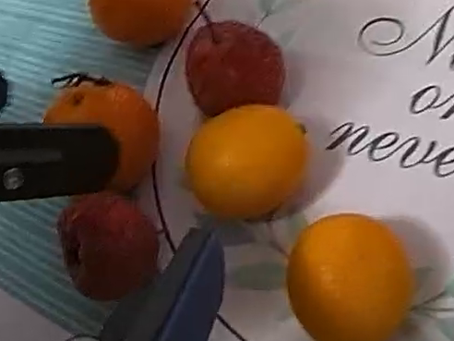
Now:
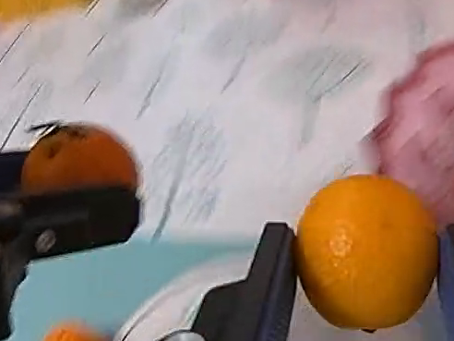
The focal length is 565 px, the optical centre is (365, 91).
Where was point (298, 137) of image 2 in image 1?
out of view
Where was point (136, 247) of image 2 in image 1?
out of view
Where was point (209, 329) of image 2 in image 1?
on the gripper
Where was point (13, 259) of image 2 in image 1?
on the gripper
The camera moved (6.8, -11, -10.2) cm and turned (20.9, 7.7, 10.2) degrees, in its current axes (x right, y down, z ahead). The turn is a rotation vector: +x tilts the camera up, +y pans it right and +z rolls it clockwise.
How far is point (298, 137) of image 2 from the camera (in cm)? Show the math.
Match in image 1: out of view, so can't triangulate
Estimated depth ≈ 43.3 cm
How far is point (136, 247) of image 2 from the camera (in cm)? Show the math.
Match in image 1: out of view, so can't triangulate
Estimated depth ≈ 37.1 cm
